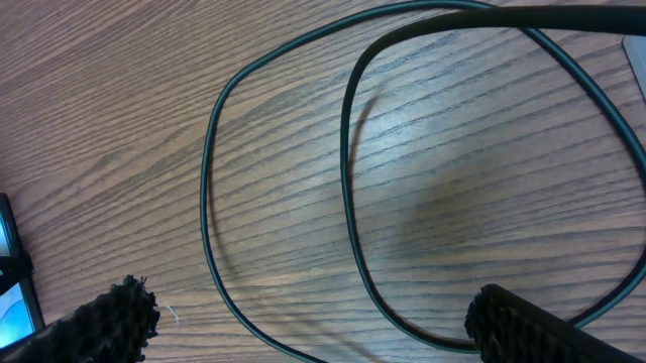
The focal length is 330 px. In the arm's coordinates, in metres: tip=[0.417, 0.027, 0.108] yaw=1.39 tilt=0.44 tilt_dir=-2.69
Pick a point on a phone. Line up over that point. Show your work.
Phone: pixel (21, 317)
Spot straight below the gripper: (369, 222)
Offset right in the image ~ -0.318 m
Offset up in the image ~ -0.108 m
Image right, in the arm's axes = (cos(yaw), sin(yaw)) = (cos(1.39), sin(1.39)) = (0.180, 0.984)
Image up, in the arm's axes = (-sin(yaw), cos(yaw)) = (-0.984, 0.180)
Move = offset right * image right + offset up * image up = -0.318 * (0.180, 0.984) + (-0.108) * (-0.984, 0.180) = (0.049, -0.332) m
New position = tip + move = (0.417, 0.027) + (0.049, -0.332) = (0.466, -0.305) m
Length of the move = sqrt(0.049**2 + (-0.332)**2) = 0.336 m
Already lined up (within 0.02 m)? 0.336 >= 0.02, so no
